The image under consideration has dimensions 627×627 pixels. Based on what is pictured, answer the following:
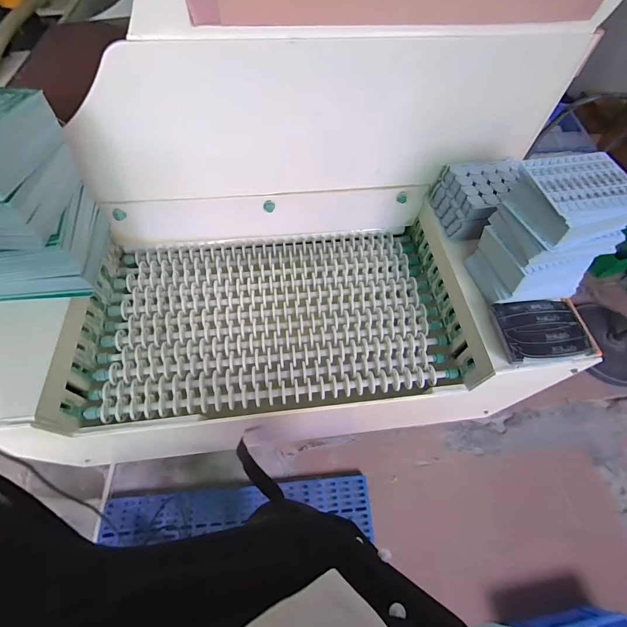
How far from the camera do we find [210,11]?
0.418 metres

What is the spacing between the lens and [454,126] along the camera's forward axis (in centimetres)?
61.7

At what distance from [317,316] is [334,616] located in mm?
540

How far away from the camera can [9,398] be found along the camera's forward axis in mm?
483

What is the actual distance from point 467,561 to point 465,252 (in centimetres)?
118.8

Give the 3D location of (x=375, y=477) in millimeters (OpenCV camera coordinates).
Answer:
(244, 643, 1315)

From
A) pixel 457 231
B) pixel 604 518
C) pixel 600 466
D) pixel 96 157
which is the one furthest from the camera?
pixel 600 466

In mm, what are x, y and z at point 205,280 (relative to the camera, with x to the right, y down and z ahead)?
(-236, -73, 733)

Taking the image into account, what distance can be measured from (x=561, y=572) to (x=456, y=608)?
43.1 centimetres

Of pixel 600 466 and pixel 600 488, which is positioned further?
pixel 600 466

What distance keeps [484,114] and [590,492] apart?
4.425 ft

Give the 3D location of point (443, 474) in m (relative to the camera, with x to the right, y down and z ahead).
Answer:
(0.526, 0.647, 1.342)

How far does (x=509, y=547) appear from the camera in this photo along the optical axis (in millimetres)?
1252

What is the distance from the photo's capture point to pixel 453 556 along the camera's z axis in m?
1.199

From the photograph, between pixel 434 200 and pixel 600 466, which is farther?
pixel 600 466

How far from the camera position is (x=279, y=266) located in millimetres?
757

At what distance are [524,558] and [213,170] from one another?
1.652m

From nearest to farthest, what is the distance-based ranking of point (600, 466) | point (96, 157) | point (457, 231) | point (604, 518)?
point (96, 157)
point (457, 231)
point (604, 518)
point (600, 466)

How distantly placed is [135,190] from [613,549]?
182.0cm

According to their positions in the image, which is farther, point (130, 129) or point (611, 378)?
point (611, 378)

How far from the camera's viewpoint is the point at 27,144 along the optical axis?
16.13 inches

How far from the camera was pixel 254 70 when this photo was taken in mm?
599

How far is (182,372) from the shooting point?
2.051 ft
